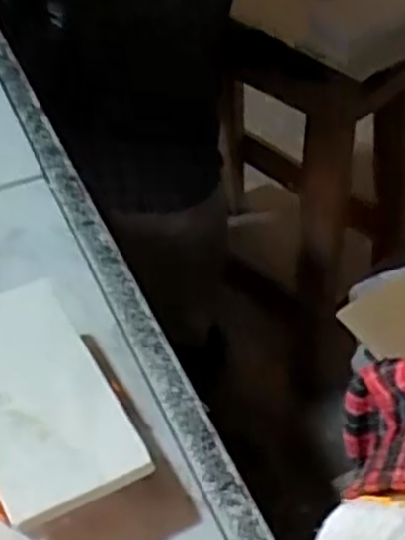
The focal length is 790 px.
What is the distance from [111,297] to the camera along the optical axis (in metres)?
0.555

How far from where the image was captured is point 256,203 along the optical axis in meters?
1.871

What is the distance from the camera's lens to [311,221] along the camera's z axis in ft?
4.157

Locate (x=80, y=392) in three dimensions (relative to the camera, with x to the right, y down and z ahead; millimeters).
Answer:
(-66, 68, 437)

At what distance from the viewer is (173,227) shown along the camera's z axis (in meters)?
1.276

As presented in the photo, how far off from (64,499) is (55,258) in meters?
0.227

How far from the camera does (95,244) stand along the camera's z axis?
0.598m

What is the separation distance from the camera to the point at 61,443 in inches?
16.24

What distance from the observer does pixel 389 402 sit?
0.310 m

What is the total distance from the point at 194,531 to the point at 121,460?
0.057 metres

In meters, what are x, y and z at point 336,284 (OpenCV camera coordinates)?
(0.227, 0.026, 1.342)

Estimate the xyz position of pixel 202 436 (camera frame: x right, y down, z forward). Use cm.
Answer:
(-0.1, 10.1, 47.3)

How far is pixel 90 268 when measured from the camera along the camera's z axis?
57.3 cm

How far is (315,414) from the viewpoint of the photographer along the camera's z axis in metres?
1.417
